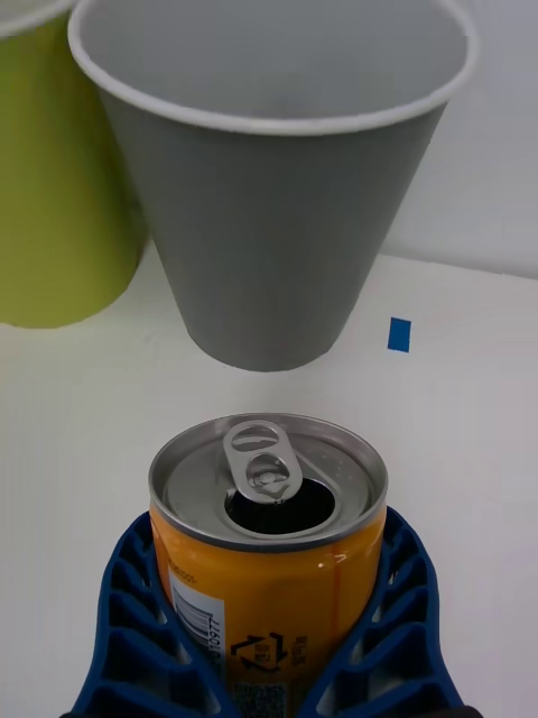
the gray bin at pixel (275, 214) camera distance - 218 mm
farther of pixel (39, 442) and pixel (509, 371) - pixel (509, 371)
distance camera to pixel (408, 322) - 413 mm
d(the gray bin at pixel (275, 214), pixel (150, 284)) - 238 mm
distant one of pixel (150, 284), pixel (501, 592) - pixel (150, 284)
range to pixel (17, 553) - 294 mm
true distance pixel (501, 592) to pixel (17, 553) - 327 mm
